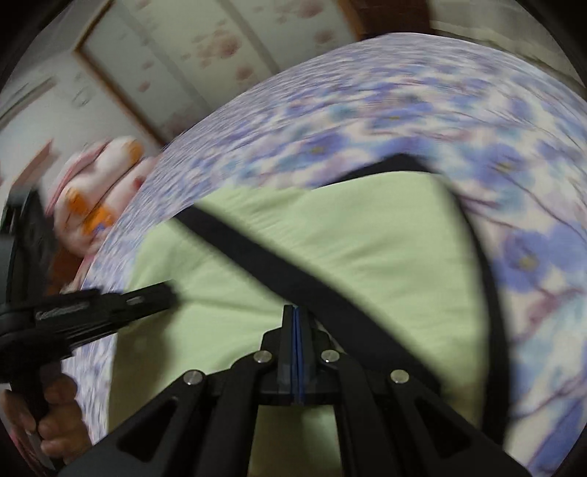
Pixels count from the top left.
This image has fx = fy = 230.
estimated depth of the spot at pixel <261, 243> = 14.2 cm
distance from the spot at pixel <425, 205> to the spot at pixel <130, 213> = 89.3 cm
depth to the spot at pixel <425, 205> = 9.9 cm
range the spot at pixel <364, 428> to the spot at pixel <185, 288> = 15.7 cm
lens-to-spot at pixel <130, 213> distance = 66.5 cm
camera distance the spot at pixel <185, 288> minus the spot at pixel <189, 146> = -63.9 cm
